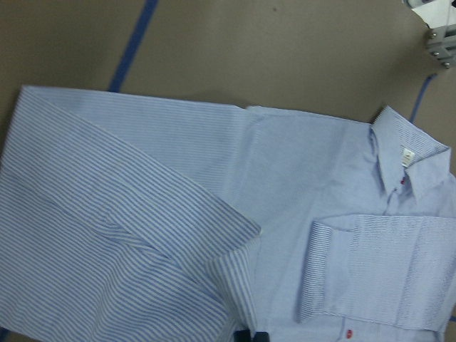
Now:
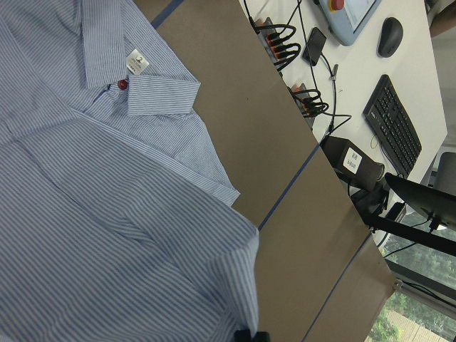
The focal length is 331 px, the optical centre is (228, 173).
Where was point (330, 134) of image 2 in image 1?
out of view
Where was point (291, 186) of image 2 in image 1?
out of view
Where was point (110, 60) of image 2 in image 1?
[392, 166]
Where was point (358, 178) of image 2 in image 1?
out of view
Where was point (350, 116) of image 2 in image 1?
out of view
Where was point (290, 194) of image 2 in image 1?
out of view
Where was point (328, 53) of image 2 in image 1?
out of view
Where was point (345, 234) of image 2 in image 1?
out of view
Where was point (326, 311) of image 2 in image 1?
out of view
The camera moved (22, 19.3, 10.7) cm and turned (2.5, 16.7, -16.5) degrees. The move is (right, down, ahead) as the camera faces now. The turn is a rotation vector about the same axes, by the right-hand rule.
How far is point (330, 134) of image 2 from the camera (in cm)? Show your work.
Same point in image 1: out of view, so can't triangulate
Depth by eye ≈ 90.7 cm
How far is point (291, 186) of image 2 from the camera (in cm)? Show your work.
Same point in image 1: out of view, so can't triangulate
Depth by eye ≈ 68.5 cm
